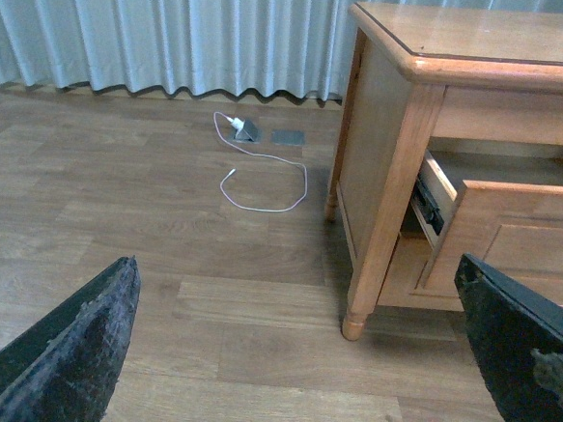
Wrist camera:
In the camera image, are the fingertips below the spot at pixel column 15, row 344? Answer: no
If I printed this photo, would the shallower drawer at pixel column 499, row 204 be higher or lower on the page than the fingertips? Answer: higher
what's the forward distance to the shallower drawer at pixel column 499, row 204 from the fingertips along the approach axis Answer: around 9.4 inches
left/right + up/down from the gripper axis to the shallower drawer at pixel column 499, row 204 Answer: right by 9.0 inches; down by 4.8 inches
